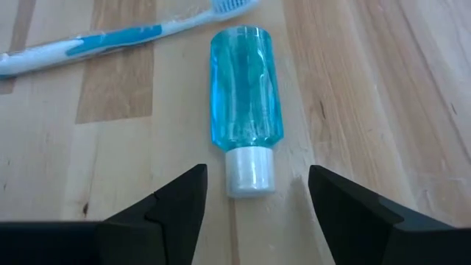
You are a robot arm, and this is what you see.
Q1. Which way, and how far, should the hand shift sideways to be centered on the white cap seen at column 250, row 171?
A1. That's 0.4 cm left.

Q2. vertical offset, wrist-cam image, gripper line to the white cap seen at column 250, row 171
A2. That's 0.4 cm up, gripper frame.

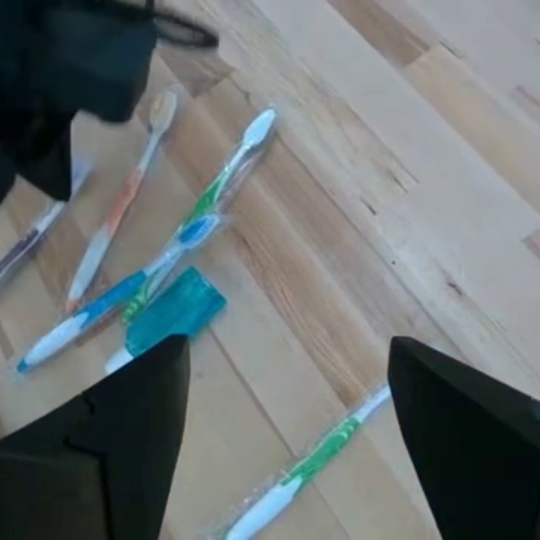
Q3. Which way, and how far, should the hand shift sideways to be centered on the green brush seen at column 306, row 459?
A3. That's 2.8 cm right.

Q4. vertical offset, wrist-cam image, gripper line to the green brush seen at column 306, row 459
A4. That's 16.0 cm down, gripper frame.

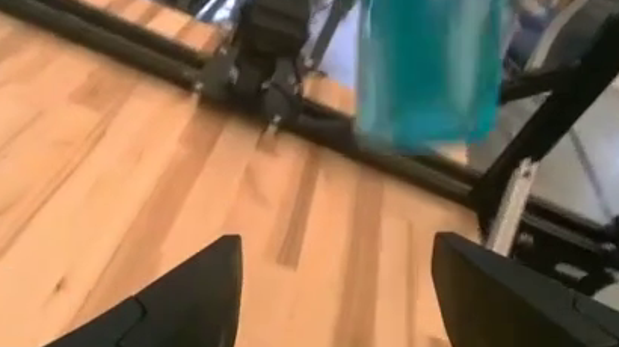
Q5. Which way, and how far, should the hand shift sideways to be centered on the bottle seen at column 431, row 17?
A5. That's 1.8 cm right.

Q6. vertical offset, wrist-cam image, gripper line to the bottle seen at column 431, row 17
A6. That's 5.0 cm up, gripper frame.

